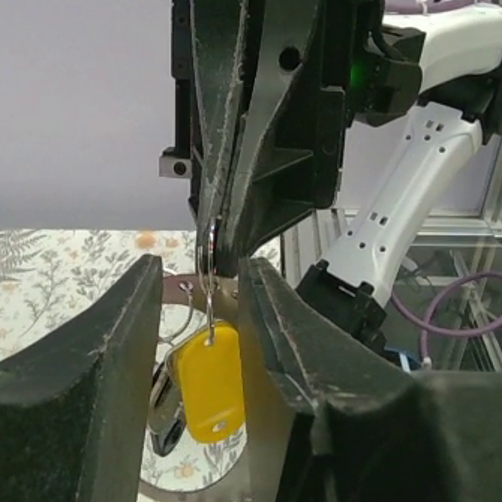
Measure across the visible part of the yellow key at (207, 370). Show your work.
True size ≈ 3.0 cm
Endpoints: (203, 330), (215, 440)
Apparent size = √((215 - 203)² + (440 - 330)²) = 111 px
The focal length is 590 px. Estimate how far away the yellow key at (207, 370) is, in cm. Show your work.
Depth = focal length · true size / apparent size = 590 · 3.0 / 111 = 15.9 cm
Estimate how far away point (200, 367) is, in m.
0.16
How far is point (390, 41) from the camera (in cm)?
35.4
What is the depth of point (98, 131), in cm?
82.3
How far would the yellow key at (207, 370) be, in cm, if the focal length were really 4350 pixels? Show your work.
Depth = focal length · true size / apparent size = 4350 · 3.0 / 111 = 117.6 cm
